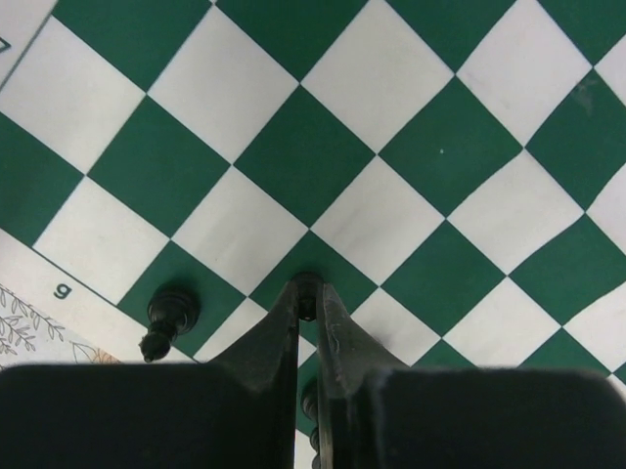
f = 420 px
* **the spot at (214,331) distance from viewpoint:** 172 millimetres
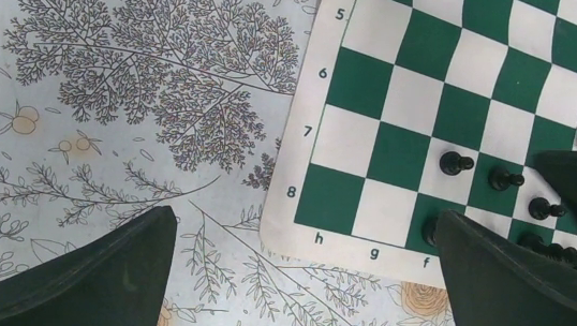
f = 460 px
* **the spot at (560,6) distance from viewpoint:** 316 millimetres
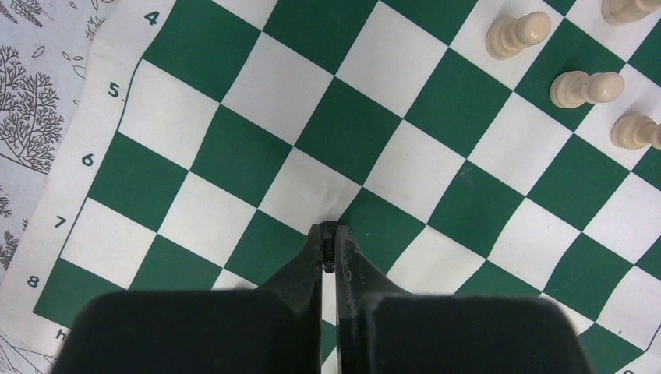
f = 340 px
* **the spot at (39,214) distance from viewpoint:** 165 millimetres
